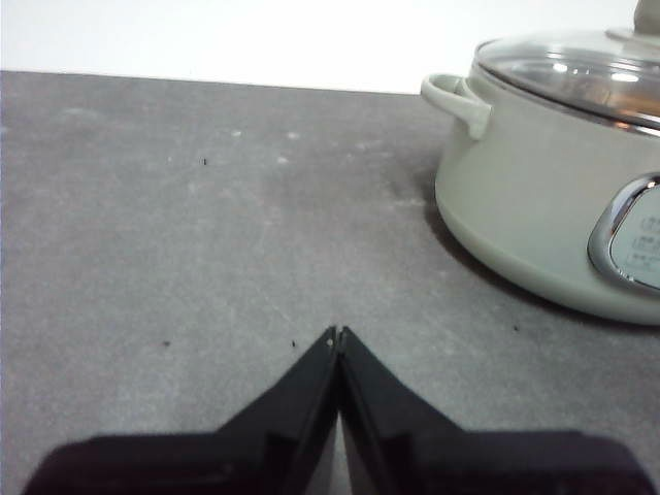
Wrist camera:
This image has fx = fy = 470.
Checking: how far is the pot at (x=547, y=207) from my camera right now in centimeters? A rough figure will do. Leave out the unit. 29
is the point at (x=626, y=36) further away than 10 cm from cam yes
Which is at a greater distance from the camera, the point at (x=408, y=186) or the point at (x=324, y=74)? point at (x=324, y=74)
The point at (x=193, y=277) vs the point at (x=236, y=378): is the first one nearer the camera? no
Tell me the distance from the viewpoint to the point at (x=436, y=359). [centimeters] A rough figure will do. Leave out the unit. 28
